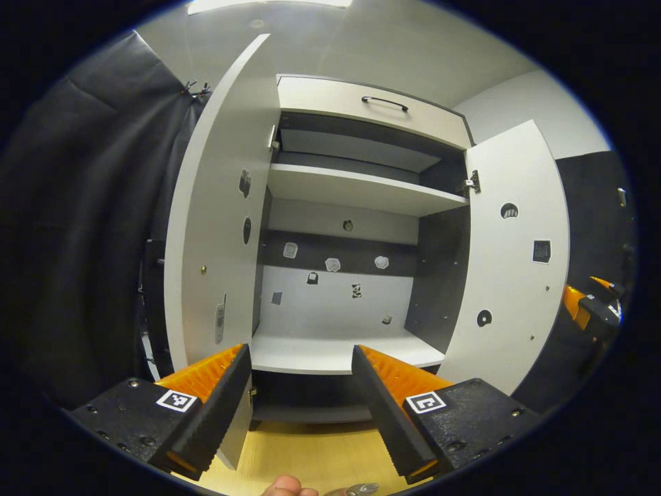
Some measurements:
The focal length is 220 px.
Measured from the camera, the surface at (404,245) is 27.8 inches away.
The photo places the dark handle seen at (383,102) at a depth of 16.3 inches.
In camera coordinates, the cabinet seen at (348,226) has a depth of 26.9 inches.
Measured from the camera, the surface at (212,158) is 5.1 inches away.
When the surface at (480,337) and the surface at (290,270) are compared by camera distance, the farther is the surface at (290,270).
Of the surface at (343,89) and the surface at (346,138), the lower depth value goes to the surface at (343,89).
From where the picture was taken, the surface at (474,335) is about 14.3 inches away.
